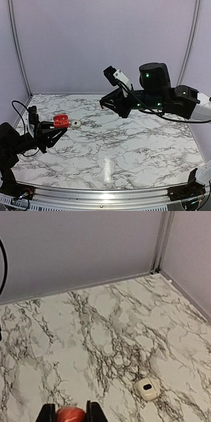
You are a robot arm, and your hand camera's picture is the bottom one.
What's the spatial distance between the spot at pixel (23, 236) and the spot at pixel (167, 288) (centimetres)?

50.8 cm

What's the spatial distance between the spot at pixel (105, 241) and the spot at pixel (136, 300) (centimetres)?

21.9 cm

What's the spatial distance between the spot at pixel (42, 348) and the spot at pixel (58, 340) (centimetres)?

4.9 cm

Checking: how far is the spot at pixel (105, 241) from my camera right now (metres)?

0.781 m

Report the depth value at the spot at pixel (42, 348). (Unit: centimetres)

59.0 cm

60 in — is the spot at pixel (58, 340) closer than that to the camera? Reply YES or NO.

YES

